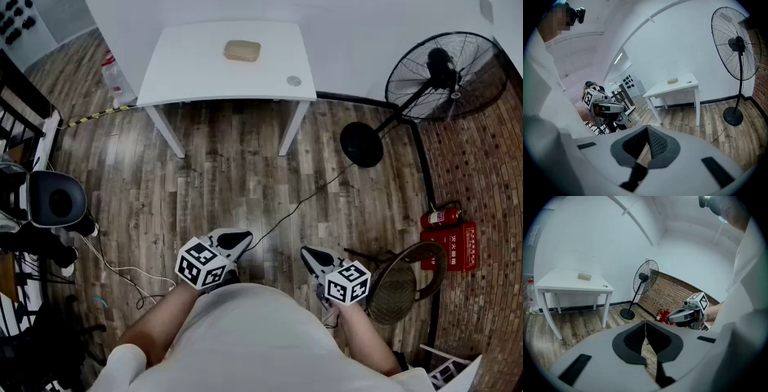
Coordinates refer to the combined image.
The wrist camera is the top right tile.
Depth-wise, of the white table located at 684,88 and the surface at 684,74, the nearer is the white table located at 684,88.
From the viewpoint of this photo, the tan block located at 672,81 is 795 mm away.
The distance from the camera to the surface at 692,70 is 842 mm.
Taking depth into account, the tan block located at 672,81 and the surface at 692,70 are 530 mm apart.
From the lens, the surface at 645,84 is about 1601 mm away.
